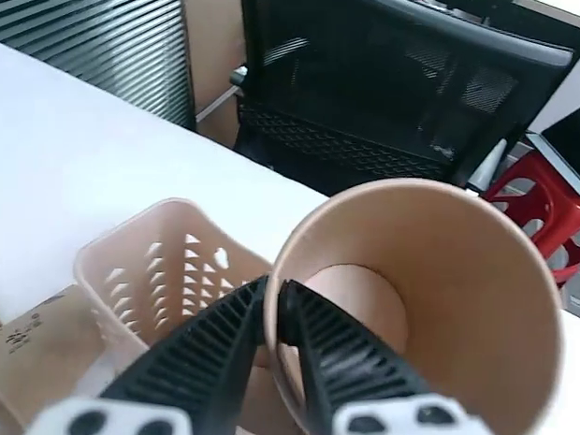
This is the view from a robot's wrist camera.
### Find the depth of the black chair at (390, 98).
Its depth is about 613 millimeters.

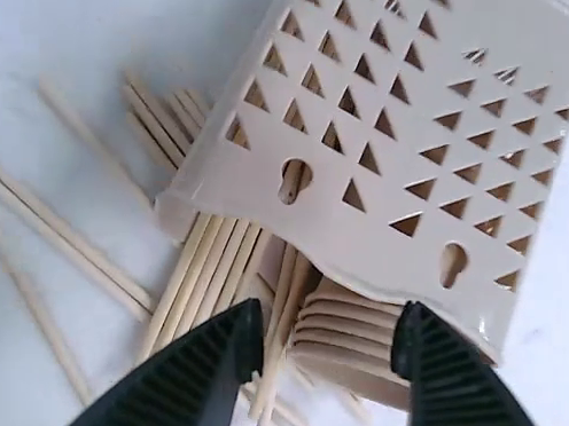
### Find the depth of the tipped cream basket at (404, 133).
Its depth is about 203 millimeters.

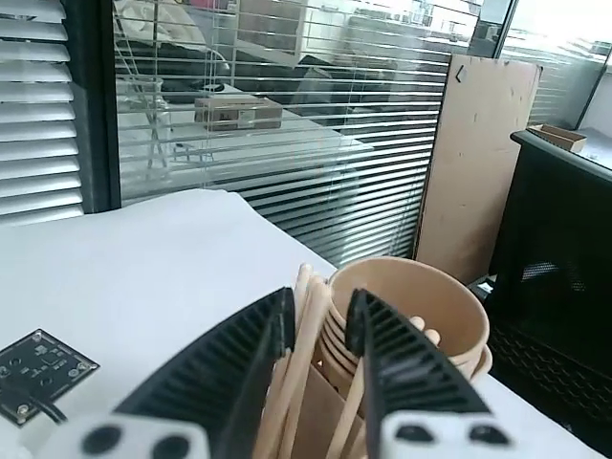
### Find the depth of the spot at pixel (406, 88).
Its depth is about 963 millimeters.

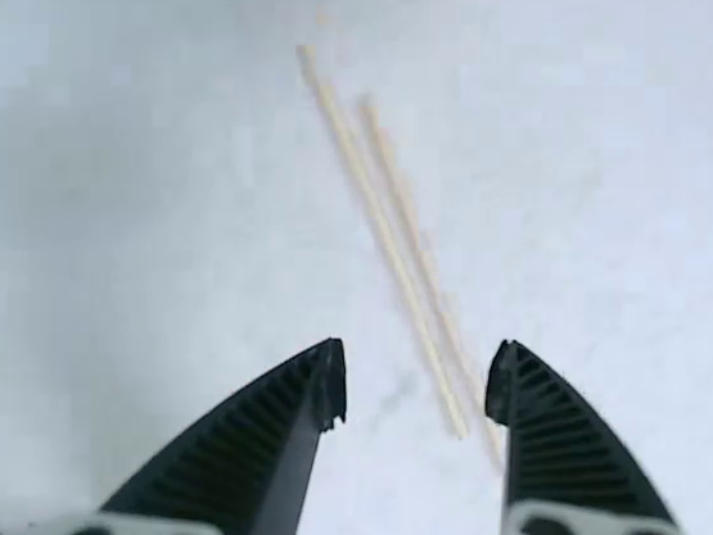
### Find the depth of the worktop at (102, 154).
Its depth is about 244 millimeters.

